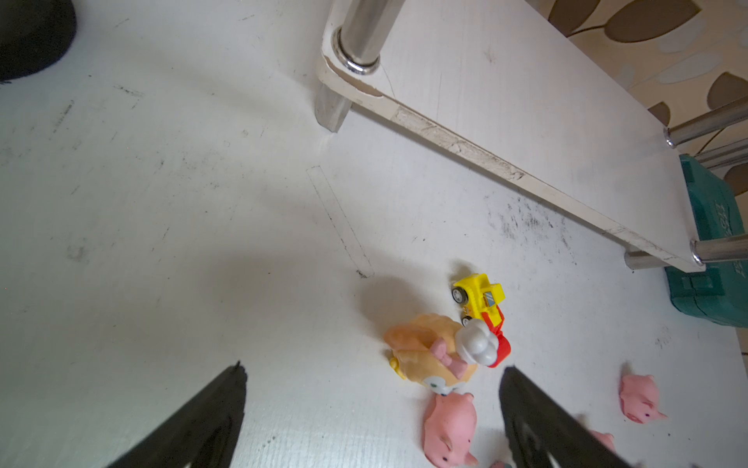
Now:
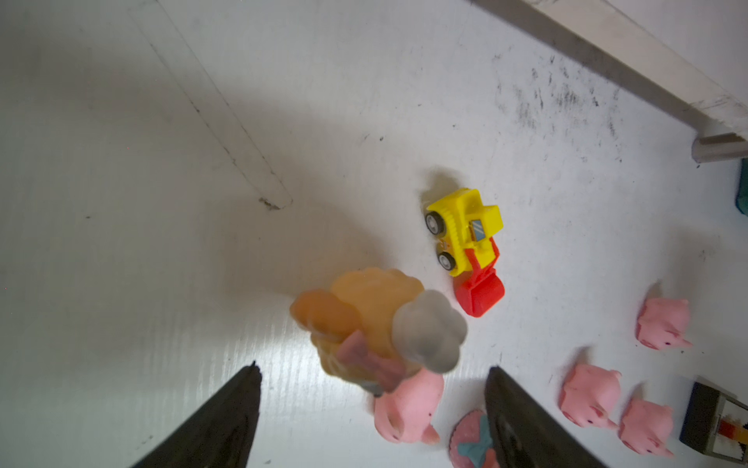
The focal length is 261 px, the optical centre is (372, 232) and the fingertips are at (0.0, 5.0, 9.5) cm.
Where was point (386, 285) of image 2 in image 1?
[444, 320]
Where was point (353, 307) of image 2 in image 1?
[430, 329]
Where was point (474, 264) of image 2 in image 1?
[488, 323]
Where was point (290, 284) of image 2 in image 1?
[371, 327]
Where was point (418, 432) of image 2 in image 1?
[462, 454]
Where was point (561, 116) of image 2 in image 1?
[530, 232]
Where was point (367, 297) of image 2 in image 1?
[437, 325]
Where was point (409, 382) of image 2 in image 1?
[452, 410]
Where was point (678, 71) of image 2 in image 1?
[588, 213]
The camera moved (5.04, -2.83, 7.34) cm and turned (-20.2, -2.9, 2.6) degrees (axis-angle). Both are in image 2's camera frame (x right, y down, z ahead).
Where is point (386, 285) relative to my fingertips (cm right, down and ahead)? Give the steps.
Match in image 1: (444, 320)
Lens distortion: small
With the camera's turn undone = (444, 320) rotated by (20.2, 2.9, -2.6) degrees = (456, 222)
Parallax in x = 456 - 386 = 70 px
Pixels from centre = 456 - 372 = 84 px
Depth = (focal length * move right - pixels from centre * move ahead) / parallax = (261 * 5.04 - 84 * 7.34) / 70 = (1315.44 - 616.56) / 70 = 698.88 / 70 = 10.0 cm
Right of the camera = (x - centre x) * depth / focal length = (386 - 372) * 10.0 / 261 = 0.5 cm
Down from the camera = (y - centre y) * depth / focal length = (285 - 232) * 10.0 / 261 = 2.0 cm
Offset = (right, down, depth) - fingertips = (0.5, 2.0, 10.0) - (0.0, 5.0, 9.5) = (0.5, -3.0, 0.5) cm
Between the fingers? no
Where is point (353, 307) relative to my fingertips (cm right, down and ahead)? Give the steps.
Match in image 1: (430, 329)
Lens distortion: small
With the camera's turn undone = (430, 329) rotated by (20.2, 2.9, -2.6) degrees = (442, 231)
Parallax in x = 442 - 353 = 89 px
Pixels from centre = 442 - 372 = 70 px
Depth = (focal length * move right - pixels from centre * move ahead) / parallax = (261 * 5.04 - 70 * 7.34) / 89 = (1315.44 - 513.8) / 89 = 801.64 / 89 = 9.0 cm
Right of the camera: about -0.7 cm
Down from the camera: about 2.4 cm
Offset = (right, down, depth) - fingertips = (-0.7, 2.4, 9.0) - (0.0, 5.0, 9.5) = (-0.7, -2.6, -0.5) cm
Between the fingers? no
